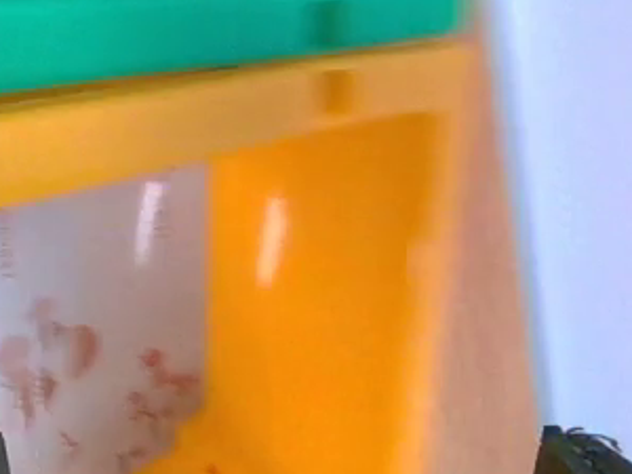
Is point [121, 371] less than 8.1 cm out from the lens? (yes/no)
no
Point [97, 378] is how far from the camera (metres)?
0.175 m, roughly.
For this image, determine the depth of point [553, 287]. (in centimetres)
It's 38.1 cm away.
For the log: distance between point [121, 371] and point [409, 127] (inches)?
3.4 in
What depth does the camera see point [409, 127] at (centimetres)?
Somewhere near 13.6 cm.
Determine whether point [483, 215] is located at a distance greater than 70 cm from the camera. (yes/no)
no
